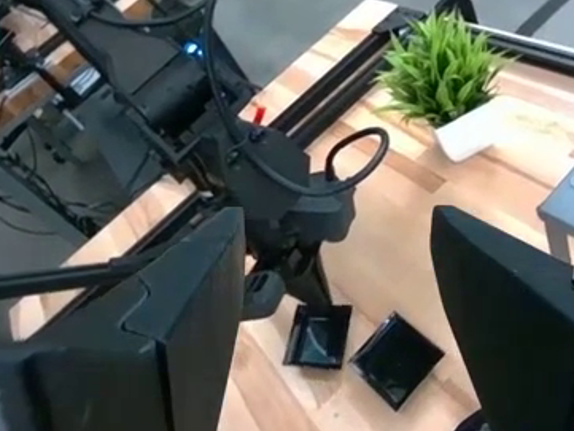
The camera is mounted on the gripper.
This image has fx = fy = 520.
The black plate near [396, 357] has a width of 2.3 in.
